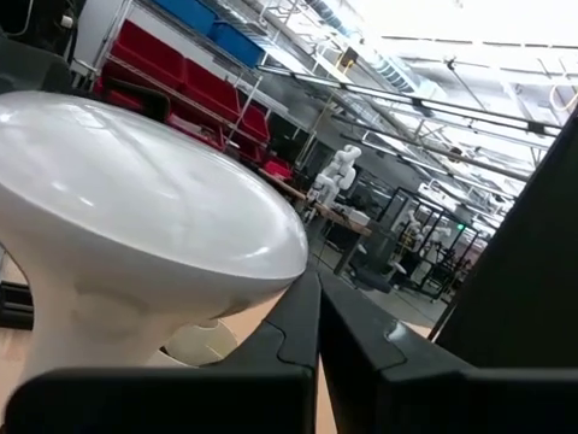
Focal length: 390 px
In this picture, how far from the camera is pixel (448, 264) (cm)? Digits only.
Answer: 518.9
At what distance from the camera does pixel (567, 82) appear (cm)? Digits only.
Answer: 359.9
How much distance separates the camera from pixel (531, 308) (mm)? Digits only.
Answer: 1052
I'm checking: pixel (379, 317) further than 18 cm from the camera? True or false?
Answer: False
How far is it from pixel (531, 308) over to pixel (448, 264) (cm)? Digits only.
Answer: 440.4
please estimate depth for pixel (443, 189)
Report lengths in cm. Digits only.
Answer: 523.5
